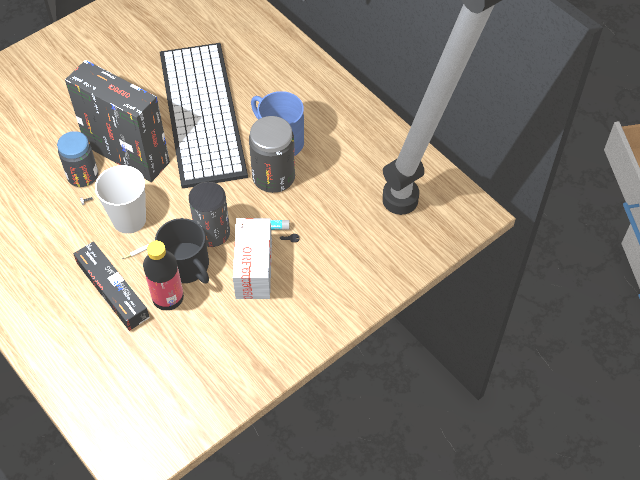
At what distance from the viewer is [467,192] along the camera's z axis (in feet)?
6.418

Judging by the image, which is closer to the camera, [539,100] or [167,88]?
[539,100]

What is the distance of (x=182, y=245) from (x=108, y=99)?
29.7 centimetres

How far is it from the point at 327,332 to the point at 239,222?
9.98 inches

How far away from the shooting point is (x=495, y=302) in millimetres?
2301

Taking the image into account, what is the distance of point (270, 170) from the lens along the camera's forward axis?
1.889 meters

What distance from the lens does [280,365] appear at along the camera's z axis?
175.3 centimetres

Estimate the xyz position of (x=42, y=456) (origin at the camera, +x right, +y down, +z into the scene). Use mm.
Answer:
(-710, 554, 2598)

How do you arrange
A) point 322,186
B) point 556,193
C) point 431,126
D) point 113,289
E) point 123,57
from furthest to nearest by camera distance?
point 556,193
point 123,57
point 322,186
point 113,289
point 431,126

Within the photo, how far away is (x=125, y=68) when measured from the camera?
213.1 centimetres

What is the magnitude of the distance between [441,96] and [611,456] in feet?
4.571

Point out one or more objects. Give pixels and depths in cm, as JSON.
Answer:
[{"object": "box", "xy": [118, 119], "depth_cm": 184.9}, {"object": "can", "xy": [210, 212], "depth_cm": 179.0}]

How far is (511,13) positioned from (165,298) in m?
0.764

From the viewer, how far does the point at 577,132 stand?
318.5 cm

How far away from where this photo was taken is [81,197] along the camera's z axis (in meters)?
1.934

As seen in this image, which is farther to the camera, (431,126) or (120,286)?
(120,286)

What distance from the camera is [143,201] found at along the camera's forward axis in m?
1.849

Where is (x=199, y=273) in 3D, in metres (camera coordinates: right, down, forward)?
(-0.217, 0.060, 1.827)
